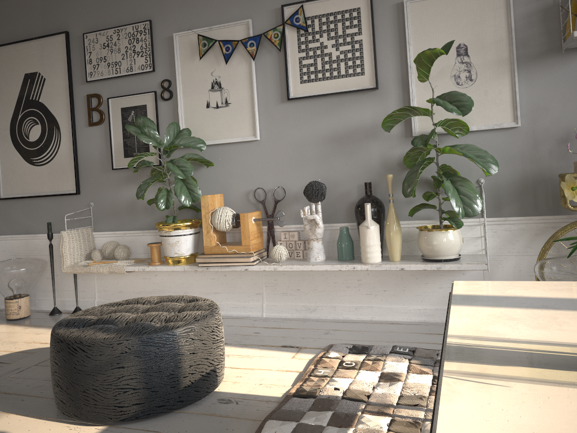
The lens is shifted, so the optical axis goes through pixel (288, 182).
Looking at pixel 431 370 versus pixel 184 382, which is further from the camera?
pixel 431 370

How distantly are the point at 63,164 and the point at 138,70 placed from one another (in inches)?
37.8

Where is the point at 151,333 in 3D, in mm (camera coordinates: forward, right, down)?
(1909, -523, 578)

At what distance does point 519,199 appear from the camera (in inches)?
109

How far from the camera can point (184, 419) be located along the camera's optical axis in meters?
1.90

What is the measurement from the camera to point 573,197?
3.20 ft

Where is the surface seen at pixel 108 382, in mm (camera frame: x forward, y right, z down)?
(1858, -671, 745)

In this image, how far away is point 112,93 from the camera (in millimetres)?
3664

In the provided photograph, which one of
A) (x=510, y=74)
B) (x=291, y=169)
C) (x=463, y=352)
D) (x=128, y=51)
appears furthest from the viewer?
(x=128, y=51)

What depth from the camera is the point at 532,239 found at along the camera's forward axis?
2745 millimetres

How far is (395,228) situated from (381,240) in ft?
0.56

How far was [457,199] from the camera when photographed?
2.50 m

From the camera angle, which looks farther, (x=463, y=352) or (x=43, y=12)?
(x=43, y=12)

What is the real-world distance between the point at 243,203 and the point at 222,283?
1.88ft

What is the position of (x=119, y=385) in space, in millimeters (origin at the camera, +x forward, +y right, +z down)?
(1857, -629, 758)

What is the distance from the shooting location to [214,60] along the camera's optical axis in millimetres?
3350

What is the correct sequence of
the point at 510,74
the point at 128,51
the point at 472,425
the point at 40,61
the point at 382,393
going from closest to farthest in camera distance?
1. the point at 472,425
2. the point at 382,393
3. the point at 510,74
4. the point at 128,51
5. the point at 40,61

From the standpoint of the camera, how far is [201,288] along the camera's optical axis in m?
3.45

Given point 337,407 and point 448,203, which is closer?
point 337,407

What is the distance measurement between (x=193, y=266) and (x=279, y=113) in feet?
3.67

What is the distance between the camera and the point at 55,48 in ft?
12.5

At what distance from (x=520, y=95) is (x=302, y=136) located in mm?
1276

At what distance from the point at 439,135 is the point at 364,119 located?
0.45 metres
